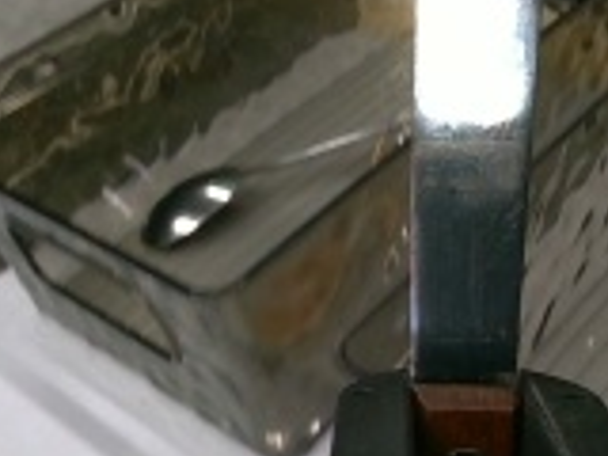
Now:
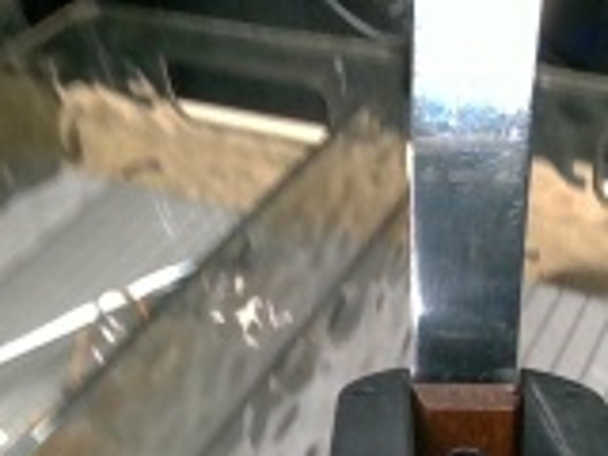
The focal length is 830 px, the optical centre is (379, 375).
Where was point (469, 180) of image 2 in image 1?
moved
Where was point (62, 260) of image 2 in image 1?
[351, 97]
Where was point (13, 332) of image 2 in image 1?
[313, 146]
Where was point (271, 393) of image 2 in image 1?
[576, 142]
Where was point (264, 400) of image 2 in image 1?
[570, 146]
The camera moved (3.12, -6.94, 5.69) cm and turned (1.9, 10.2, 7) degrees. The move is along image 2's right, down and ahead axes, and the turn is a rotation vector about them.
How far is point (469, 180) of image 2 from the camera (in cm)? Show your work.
In image 1: it moved, so can't triangulate
Depth by eye ≈ 8.7 cm
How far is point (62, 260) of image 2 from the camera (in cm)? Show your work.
In image 1: (351, 97)
Lens distortion: small
With the camera's turn undone = (351, 97) rotated by (-1.9, -10.2, -7) degrees = (169, 135)
Shift in y = 135 - 260 = -125 px
Pixels from centre = 135 - 375 = -240 px
Depth = (focal length · move down - pixels from centre · move ahead) / shift = (830 · (-6.94) - (-240) · 5.69) / (-125) = (-5760.2 - (-1365.6)) / (-125) = -4394.6 / (-125) = 35.2 cm
